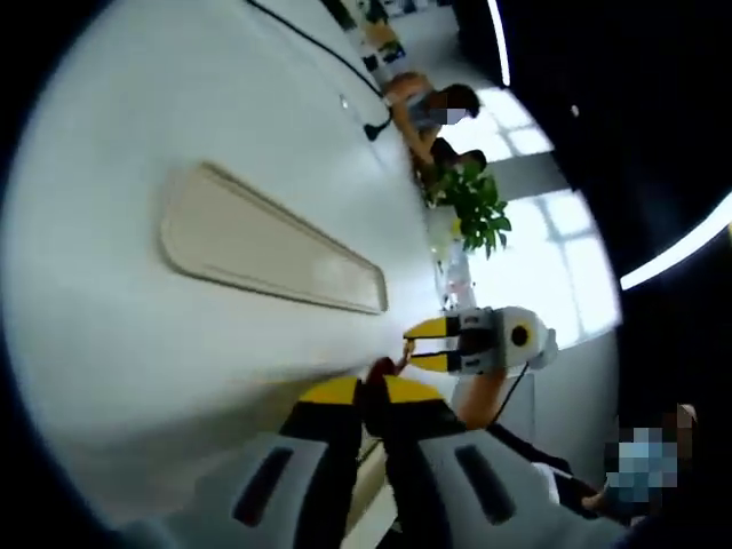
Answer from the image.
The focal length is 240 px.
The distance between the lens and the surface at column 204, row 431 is 0.060 m.
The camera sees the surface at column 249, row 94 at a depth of 0.119 m.
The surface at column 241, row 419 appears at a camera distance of 0.080 m.
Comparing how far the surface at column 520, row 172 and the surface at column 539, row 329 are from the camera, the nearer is the surface at column 539, row 329.
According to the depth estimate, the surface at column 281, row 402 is 0.106 m from the camera.
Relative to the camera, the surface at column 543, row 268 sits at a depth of 2.123 m.
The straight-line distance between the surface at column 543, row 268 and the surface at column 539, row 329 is 2.530 m.
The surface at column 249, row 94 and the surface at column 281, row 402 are 0.200 m apart.
